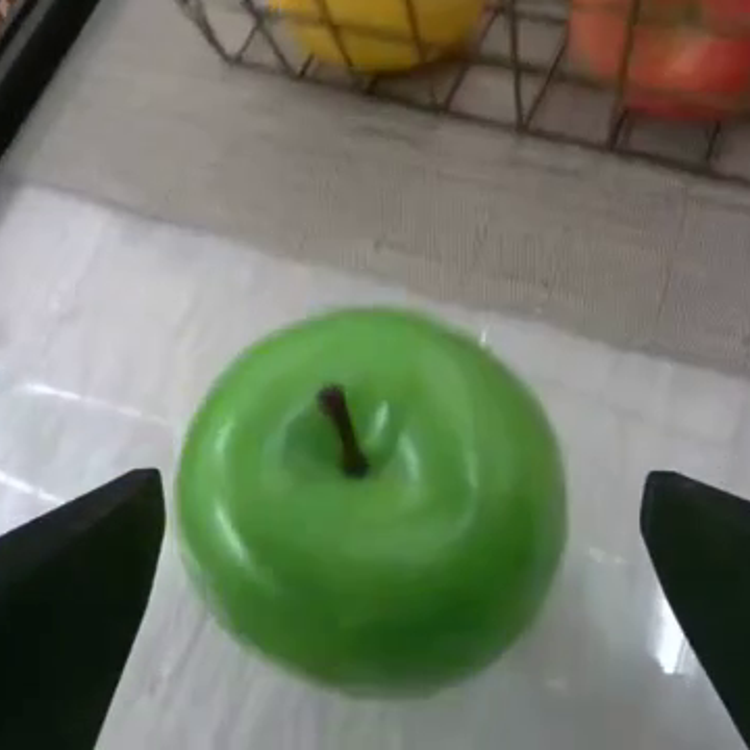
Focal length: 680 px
(1) Judging by the image, how wide do you think the apple is?
a) 0.070 m
b) 0.138 m
Solution: a) 0.070 m
(2) Let me know the depth of the apple.
a) 0.057 m
b) 0.111 m
Solution: b) 0.111 m
